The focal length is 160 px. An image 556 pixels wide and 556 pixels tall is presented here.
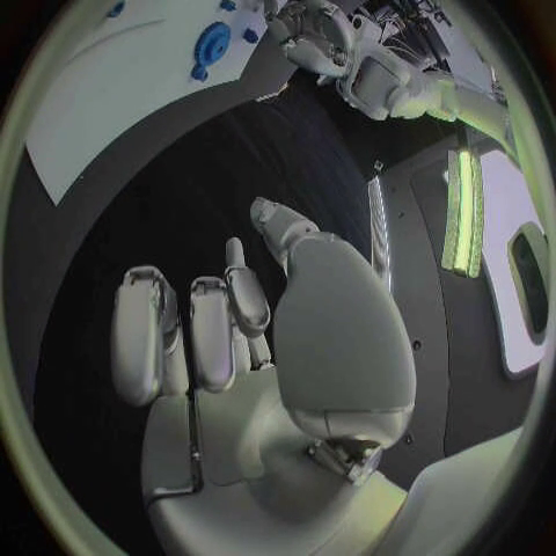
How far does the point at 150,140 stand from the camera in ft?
0.558

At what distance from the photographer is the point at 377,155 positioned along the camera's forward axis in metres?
2.059

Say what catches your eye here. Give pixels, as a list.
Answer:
- blue gear (212,44)
